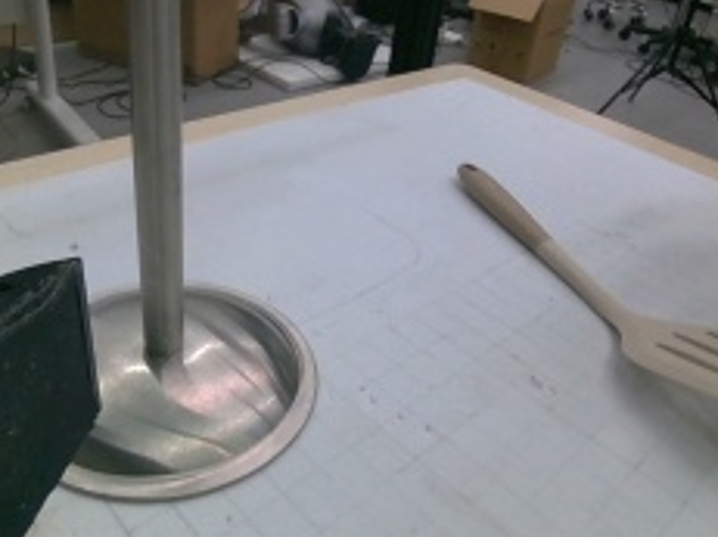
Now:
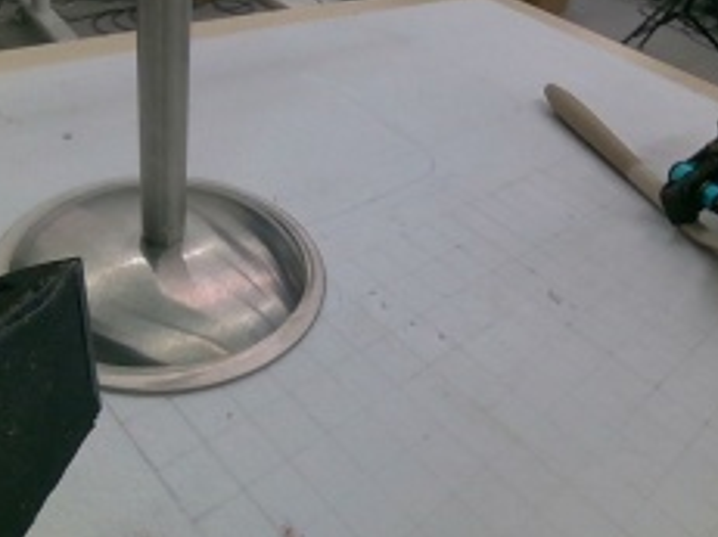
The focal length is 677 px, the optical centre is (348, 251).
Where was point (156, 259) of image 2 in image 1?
[159, 368]
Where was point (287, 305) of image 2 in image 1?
[283, 403]
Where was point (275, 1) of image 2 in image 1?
[272, 76]
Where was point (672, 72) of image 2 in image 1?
[649, 143]
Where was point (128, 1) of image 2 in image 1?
[132, 83]
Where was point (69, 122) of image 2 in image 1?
[76, 232]
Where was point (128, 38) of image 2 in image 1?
[126, 141]
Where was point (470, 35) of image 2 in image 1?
[453, 119]
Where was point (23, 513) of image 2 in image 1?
on the gripper
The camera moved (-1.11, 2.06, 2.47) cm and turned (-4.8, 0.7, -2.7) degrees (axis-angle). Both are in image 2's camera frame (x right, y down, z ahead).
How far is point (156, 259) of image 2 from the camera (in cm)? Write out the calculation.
In image 1: (159, 368)
Lens distortion: small
Corrected for the turn = (159, 368) rotated by (4.8, -0.7, 2.7) degrees = (148, 301)
Shift in y = 301 − 259 = 42 px
Pixels from centre = 301 − 251 = 50 px
Depth = (focal length × move down − pixels from centre × move ahead) / shift = (677 × 2.06 − 50 × 2.47) / 42 = (1394.62 − 123.5) / 42 = 1271.12 / 42 = 30.3 cm
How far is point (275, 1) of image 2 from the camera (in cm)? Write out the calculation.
In image 1: (272, 76)
Lens distortion: small
Corrected for the turn = (272, 76) rotated by (4.8, -0.7, 2.7) degrees = (271, 10)
Shift in y = 10 − 1 = 9 px, too small to triangulate
Depth by eye ≈ 225.2 cm
